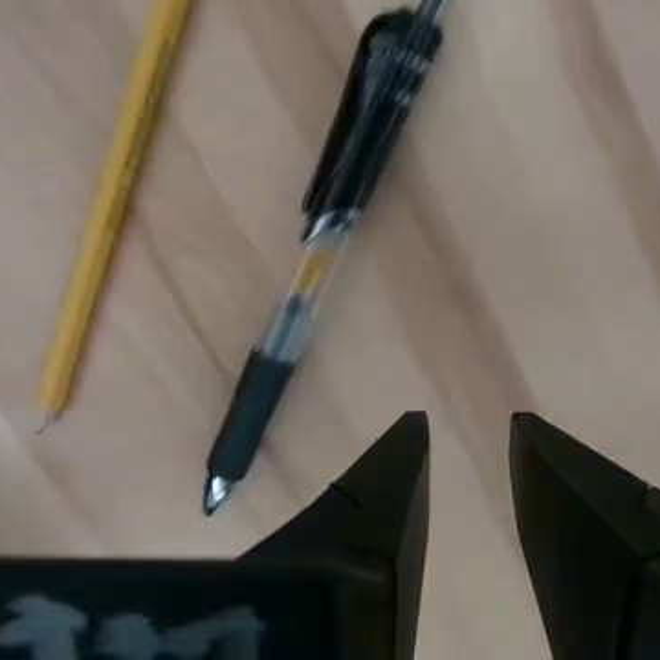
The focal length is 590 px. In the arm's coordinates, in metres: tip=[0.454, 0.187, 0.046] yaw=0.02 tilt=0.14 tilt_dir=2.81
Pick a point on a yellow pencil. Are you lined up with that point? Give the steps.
Yellow pencil: pixel (114, 202)
Going straight down, the gripper lands at: (474, 352)
Offset right in the image: about -0.088 m
Offset up in the image: about 0.037 m
Image right, in the arm's axes = (cos(yaw), sin(yaw)) = (cos(0.02), sin(0.02)) = (1.000, 0.020)
Image up, in the arm's axes = (-sin(yaw), cos(yaw)) = (-0.020, 1.000)
Move = offset right * image right + offset up * image up = -0.088 * (1.000, 0.020) + 0.037 * (-0.020, 1.000) = (-0.089, 0.035) m
New position = tip + move = (0.454, 0.187) + (-0.089, 0.035) = (0.365, 0.222) m
Length of the move = sqrt((-0.089)^2 + 0.035^2) = 0.096 m
Lined up (within 0.02 m)? 0.096 >= 0.02, so no
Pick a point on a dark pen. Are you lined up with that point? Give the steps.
Dark pen: pixel (310, 257)
Going straight down, the gripper lands at: (474, 352)
Offset right in the image: about -0.039 m
Offset up in the image: about 0.025 m
Image right, in the arm's axes = (cos(yaw), sin(yaw)) = (cos(0.02), sin(0.02)) = (1.000, 0.020)
Image up, in the arm's axes = (-sin(yaw), cos(yaw)) = (-0.020, 1.000)
Move = offset right * image right + offset up * image up = -0.039 * (1.000, 0.020) + 0.025 * (-0.020, 1.000) = (-0.040, 0.024) m
New position = tip + move = (0.454, 0.187) + (-0.040, 0.024) = (0.414, 0.211) m
Length of the move = sqrt((-0.040)^2 + 0.024^2) = 0.047 m
Lined up (within 0.02 m)? 0.047 >= 0.02, so no
